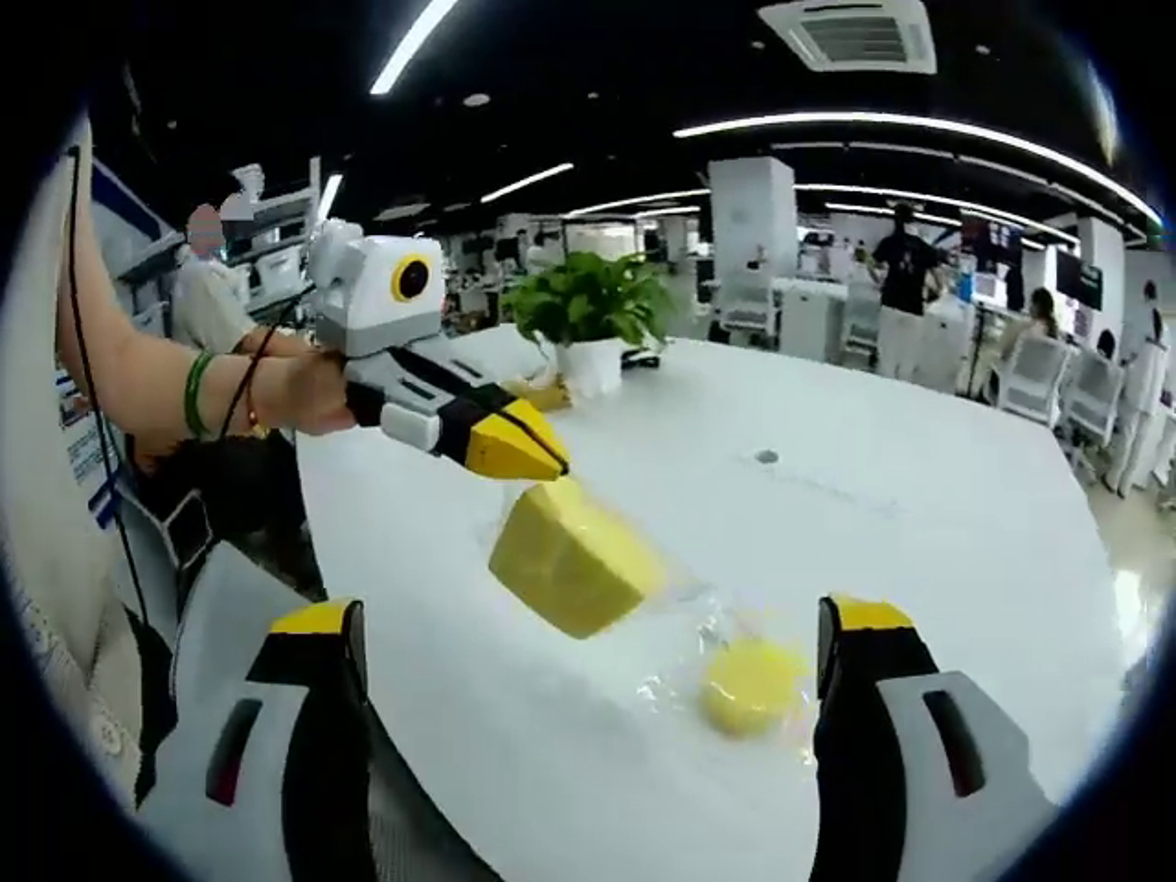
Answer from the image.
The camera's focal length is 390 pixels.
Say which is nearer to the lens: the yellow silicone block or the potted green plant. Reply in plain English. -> That would be the yellow silicone block.
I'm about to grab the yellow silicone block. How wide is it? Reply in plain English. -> Something like 8.6cm.
